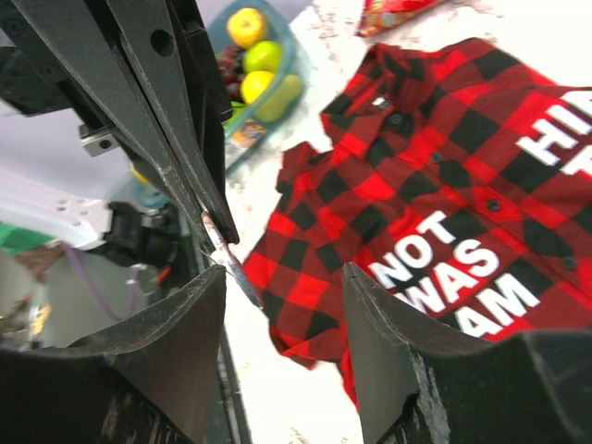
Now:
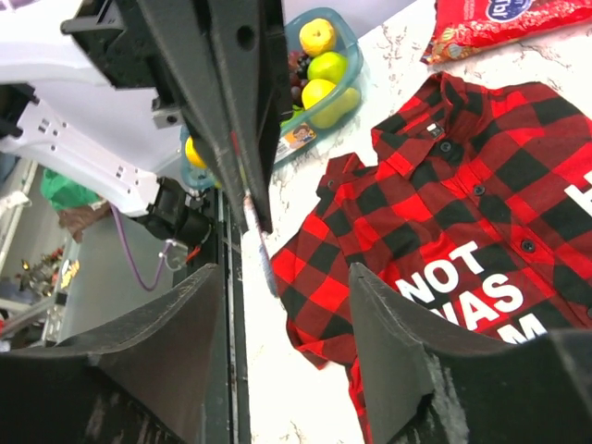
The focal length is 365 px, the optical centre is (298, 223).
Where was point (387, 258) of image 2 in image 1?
[357, 243]
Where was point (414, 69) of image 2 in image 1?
[352, 45]
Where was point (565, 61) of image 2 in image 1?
[497, 12]
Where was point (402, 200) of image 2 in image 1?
[362, 181]
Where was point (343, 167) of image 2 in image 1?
[298, 158]
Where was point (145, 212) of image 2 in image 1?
[101, 242]
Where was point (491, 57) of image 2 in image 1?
[426, 20]
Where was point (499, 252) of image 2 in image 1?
[466, 217]
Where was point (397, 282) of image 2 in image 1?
[371, 266]
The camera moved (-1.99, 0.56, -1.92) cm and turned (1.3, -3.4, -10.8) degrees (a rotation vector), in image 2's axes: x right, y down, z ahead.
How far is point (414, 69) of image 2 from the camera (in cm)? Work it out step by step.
Match in image 1: (352, 45)
Lens distortion: small
With the camera's turn undone = (352, 45) rotated by (-1.3, 3.4, 10.8) degrees = (405, 68)
Shift in x = 405 - 414 = -9 px, too small to triangulate
Estimated depth ≈ 55.4 cm
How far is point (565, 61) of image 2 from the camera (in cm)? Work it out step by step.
Match in image 1: (497, 12)
Lens distortion: small
With the camera's turn undone = (497, 12) rotated by (-1.3, 3.4, 10.8) degrees = (560, 59)
Shift in x = 560 - 565 = -5 px, too small to triangulate
Estimated depth ≈ 42.8 cm
